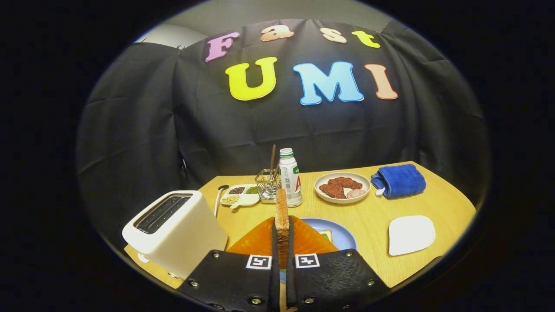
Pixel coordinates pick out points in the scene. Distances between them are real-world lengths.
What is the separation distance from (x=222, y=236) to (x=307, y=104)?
74.7cm

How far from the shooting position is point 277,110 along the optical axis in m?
0.724

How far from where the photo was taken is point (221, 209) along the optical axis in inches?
17.76

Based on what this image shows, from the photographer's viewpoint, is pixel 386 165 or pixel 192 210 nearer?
pixel 192 210

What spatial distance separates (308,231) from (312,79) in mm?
807

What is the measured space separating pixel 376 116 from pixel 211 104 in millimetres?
984

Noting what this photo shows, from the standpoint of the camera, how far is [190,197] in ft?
0.743

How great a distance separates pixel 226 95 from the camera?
0.719m

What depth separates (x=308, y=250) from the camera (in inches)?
2.95

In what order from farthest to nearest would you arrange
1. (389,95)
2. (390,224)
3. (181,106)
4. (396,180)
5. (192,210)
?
(181,106) → (389,95) → (396,180) → (390,224) → (192,210)

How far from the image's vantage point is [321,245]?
0.080 meters

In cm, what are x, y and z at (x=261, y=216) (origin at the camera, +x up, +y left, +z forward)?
(-19.3, 6.2, 40.0)

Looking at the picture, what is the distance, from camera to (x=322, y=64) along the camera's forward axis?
1.970 ft

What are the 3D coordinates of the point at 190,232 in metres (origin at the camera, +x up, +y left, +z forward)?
(-0.133, 0.149, 0.168)

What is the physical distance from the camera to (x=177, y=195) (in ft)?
0.817

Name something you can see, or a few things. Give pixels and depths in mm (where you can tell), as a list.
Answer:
- white bottle [290,177]: 407 mm
- orange mat [260,240]: 90 mm
- blue plate [342,234]: 254 mm
- folded blue towel [398,180]: 349 mm
- white toaster [173,229]: 133 mm
- white tray [411,234]

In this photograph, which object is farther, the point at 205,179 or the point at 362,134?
the point at 205,179

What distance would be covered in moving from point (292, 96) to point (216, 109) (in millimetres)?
453
